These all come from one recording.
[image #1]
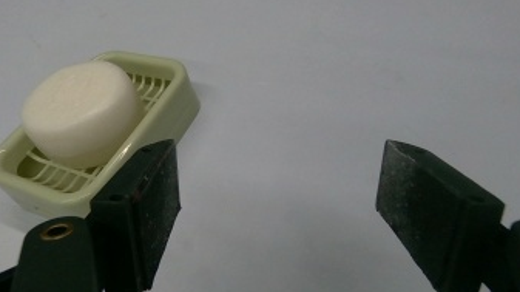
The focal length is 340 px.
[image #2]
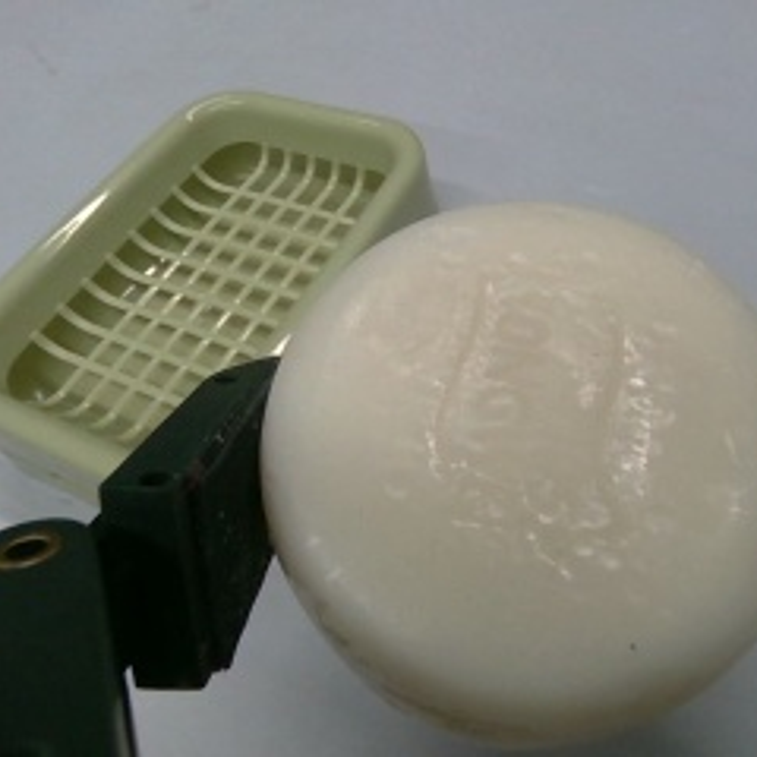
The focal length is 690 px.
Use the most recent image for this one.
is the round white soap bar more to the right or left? right
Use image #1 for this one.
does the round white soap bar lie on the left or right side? left
